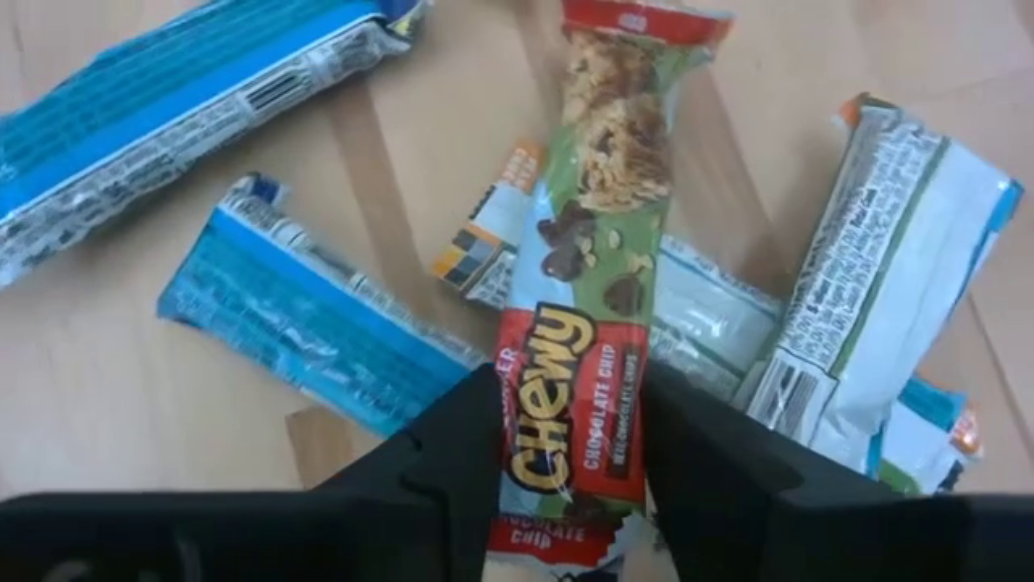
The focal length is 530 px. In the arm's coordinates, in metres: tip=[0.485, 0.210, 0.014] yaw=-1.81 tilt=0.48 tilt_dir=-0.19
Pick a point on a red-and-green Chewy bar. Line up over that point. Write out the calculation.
Red-and-green Chewy bar: pixel (585, 291)
Where the gripper would land: (570, 383)
Gap right in the image ≈ 0.002 m
Gap up in the image ≈ 0.017 m
Image right, in the arm's axes = (cos(yaw), sin(yaw)) = (cos(-1.81), sin(-1.81)) = (-0.237, -0.972)
Image up, in the arm's axes = (-sin(yaw), cos(yaw)) = (0.972, -0.237)
Move = gap right × image right + gap up × image up = 0.002 × (-0.237, -0.972) + 0.017 × (0.972, -0.237) = (0.016, -0.006) m
Target = tip + move = (0.485, 0.210) + (0.016, -0.006) = (0.501, 0.204) m
Length of the move = √(0.016² + (-0.006)²) = 0.017 m
Lined up already (within 0.02 m)? 0.017 < 0.02, so yes
